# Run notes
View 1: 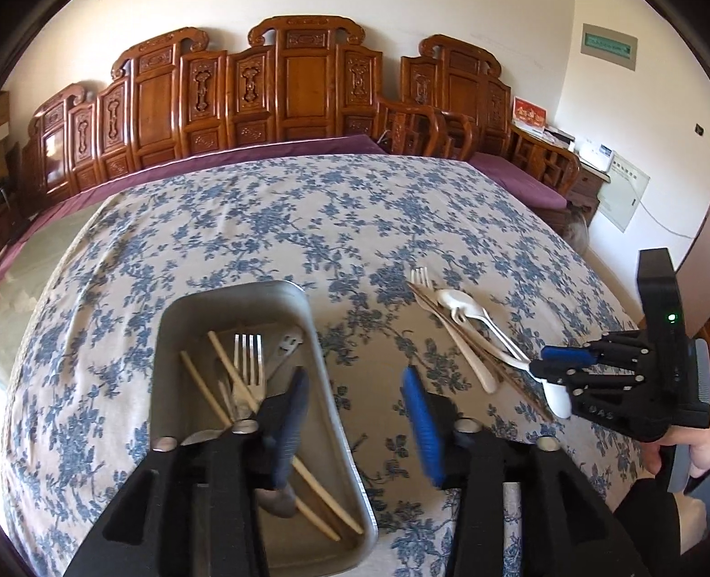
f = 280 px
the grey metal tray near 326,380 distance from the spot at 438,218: 13.9 in
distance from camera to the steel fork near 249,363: 8.1 in
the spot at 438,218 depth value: 17.1 in
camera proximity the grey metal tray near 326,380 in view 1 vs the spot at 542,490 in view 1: the spot at 542,490 in view 1
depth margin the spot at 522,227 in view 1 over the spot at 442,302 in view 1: 6.9 in
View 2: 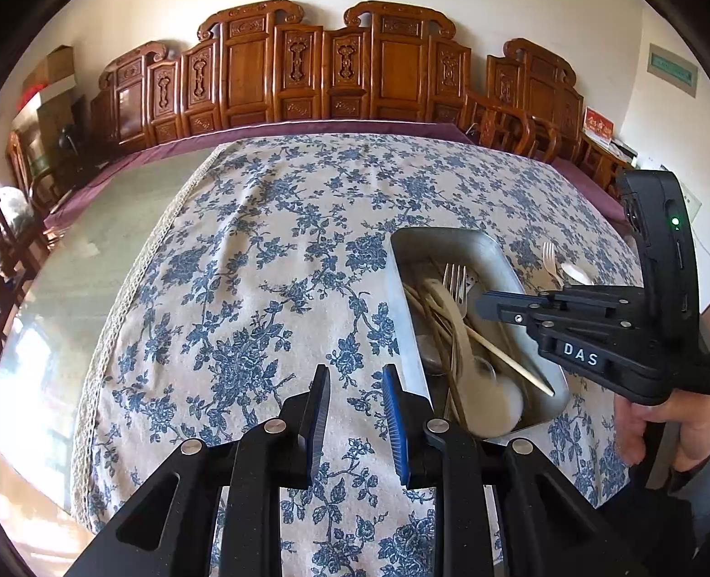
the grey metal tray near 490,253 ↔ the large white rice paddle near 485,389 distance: 6.1 in
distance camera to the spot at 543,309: 5.5 in
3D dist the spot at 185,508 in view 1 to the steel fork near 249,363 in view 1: 6.4 in
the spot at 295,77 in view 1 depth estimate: 37.9 in
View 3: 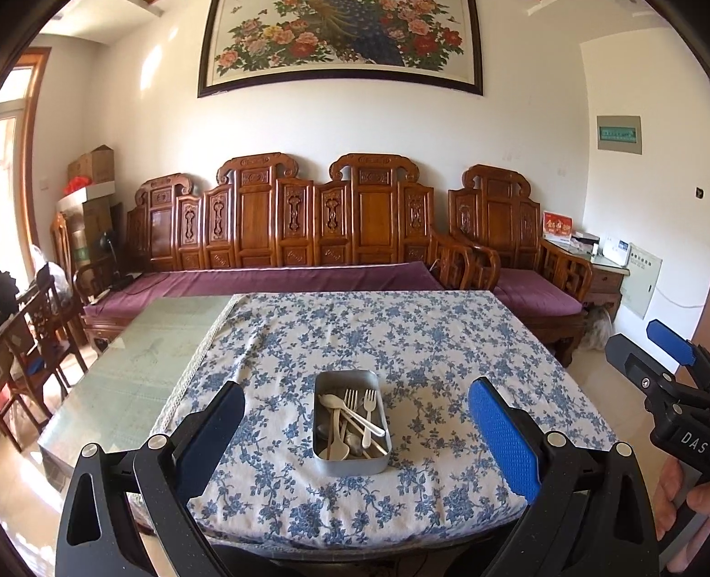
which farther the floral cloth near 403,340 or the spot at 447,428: the floral cloth near 403,340
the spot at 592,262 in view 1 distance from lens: 53.3 in
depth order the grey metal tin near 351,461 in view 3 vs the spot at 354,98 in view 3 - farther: the spot at 354,98 in view 3
